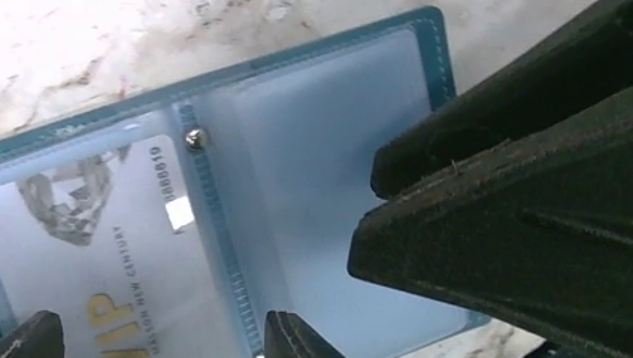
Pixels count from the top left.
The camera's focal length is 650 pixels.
- please estimate depth for the point at x=224, y=102
- roughly 176 millimeters
- please estimate depth for the point at x=199, y=167
- roughly 174 millimeters
- please estimate depth for the point at x=620, y=161
- roughly 118 millimeters
